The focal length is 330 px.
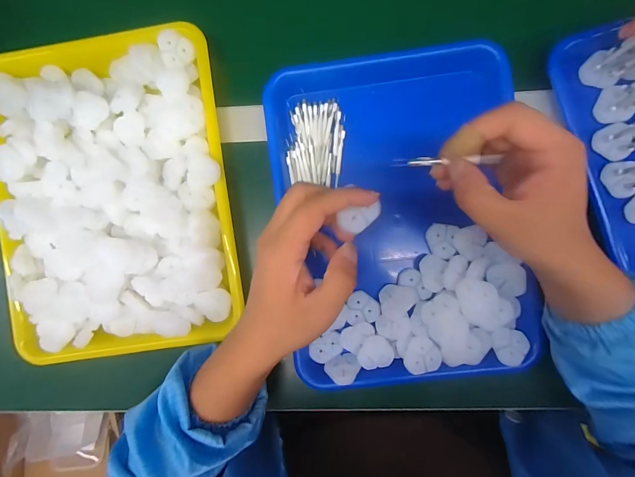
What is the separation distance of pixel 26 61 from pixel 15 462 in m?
0.72

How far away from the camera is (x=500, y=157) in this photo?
24.5cm

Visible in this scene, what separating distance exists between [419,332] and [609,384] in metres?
0.15

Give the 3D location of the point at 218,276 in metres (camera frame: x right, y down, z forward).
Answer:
(-0.104, 0.040, 0.350)

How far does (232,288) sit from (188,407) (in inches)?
4.47

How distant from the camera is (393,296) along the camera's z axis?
338 millimetres

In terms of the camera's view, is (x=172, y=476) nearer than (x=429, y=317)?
Yes

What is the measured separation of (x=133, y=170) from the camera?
1.111ft

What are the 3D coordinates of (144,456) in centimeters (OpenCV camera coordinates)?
(-13.9, 17.5, 27.1)

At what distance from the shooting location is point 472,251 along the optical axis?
338 millimetres

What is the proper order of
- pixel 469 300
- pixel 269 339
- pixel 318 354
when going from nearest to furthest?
pixel 269 339 < pixel 469 300 < pixel 318 354

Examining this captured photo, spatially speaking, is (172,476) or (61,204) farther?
(61,204)

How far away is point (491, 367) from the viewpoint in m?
0.32

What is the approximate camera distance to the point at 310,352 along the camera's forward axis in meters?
0.35

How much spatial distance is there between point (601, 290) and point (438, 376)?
0.518ft

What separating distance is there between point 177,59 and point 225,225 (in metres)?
0.18

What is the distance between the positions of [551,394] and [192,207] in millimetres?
440

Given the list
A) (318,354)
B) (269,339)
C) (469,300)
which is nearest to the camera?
(269,339)

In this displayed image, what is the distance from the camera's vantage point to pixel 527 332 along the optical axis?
328mm

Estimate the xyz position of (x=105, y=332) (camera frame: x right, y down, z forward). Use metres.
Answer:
(-0.228, 0.101, 0.361)

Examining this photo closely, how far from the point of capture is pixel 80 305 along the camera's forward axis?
355 millimetres

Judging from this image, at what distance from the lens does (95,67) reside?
0.37 m

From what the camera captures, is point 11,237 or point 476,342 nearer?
point 476,342
